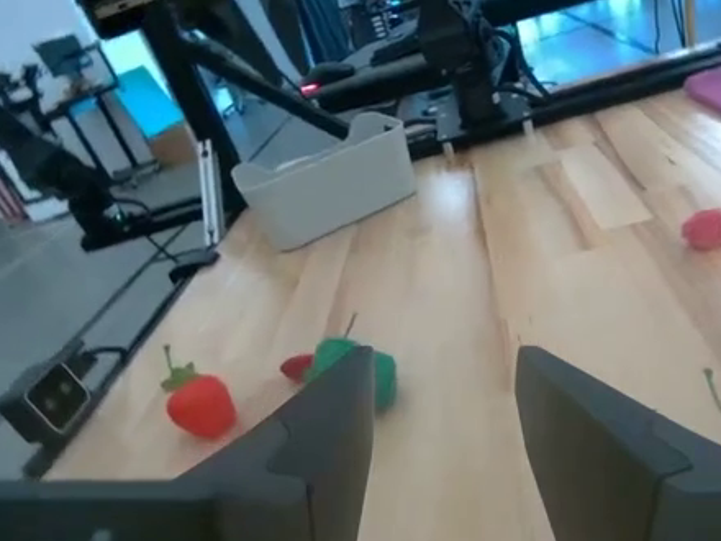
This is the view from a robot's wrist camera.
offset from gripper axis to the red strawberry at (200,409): Left 14.4cm; down 15.0cm.
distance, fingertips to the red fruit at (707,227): 32.4cm.
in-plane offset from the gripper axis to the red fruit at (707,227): Right 19.7cm; down 4.2cm.
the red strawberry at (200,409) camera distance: 34.7cm.
